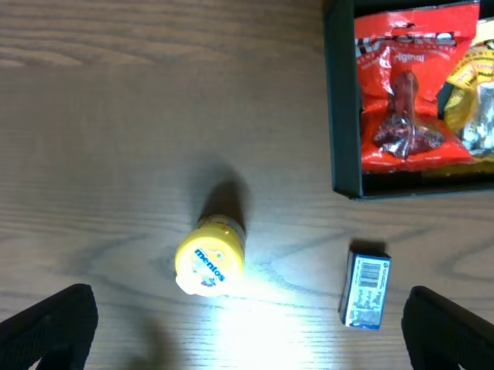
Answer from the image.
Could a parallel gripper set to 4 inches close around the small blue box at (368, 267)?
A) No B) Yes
B
